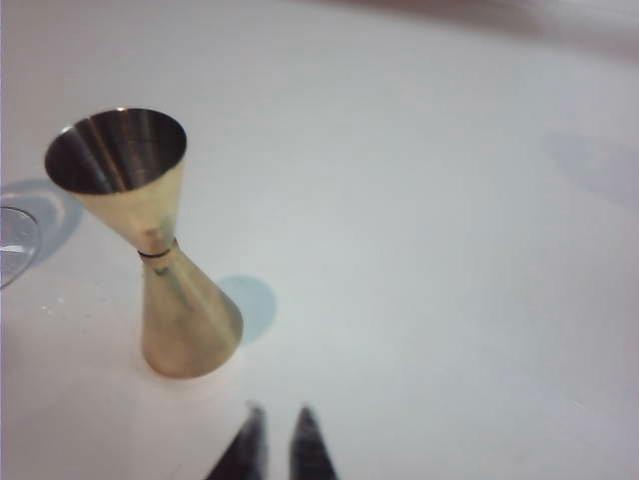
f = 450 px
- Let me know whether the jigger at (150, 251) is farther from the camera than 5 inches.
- Yes.
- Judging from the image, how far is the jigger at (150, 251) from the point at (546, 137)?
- About 12.2 inches.
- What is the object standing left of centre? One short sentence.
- It is a gold-coloured, hourglass-shaped jigger.
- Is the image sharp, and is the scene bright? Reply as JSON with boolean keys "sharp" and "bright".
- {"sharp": false, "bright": true}
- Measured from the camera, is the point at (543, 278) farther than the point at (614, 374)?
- Yes.
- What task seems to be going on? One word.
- Grasping
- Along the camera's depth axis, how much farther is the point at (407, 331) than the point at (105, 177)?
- About 3.3 inches.
